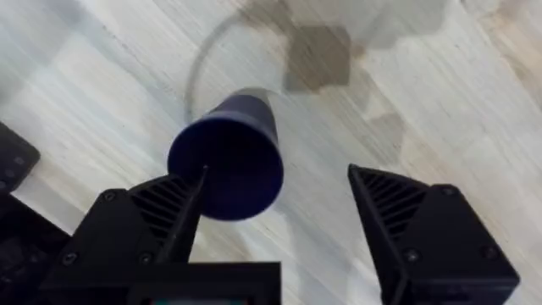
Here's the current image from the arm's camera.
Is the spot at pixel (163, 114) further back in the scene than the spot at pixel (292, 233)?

no

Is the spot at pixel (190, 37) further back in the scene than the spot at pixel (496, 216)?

no

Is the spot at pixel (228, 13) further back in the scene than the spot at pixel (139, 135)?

no

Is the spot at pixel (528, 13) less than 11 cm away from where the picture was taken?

no

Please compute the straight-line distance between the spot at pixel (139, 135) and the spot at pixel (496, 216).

37.7 cm

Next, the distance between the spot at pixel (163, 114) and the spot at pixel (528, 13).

32.5 cm

